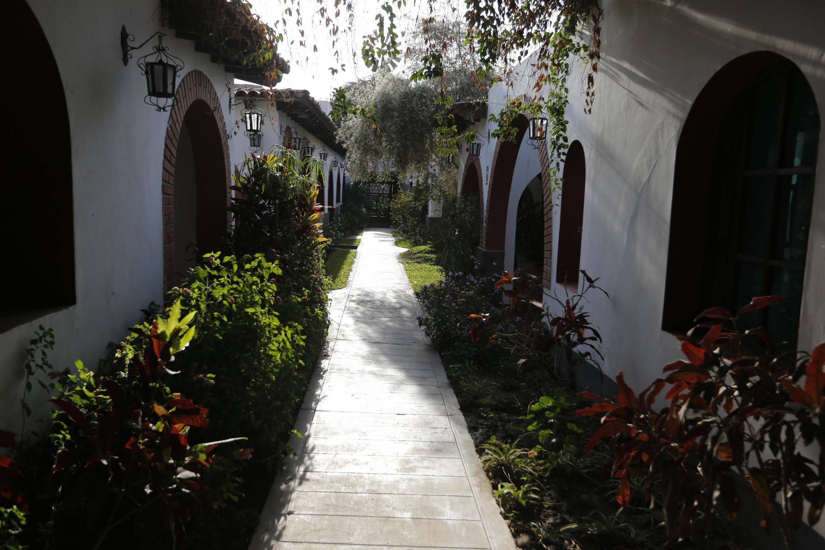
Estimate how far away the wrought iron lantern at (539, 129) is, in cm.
687.5
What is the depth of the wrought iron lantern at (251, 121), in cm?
706.2
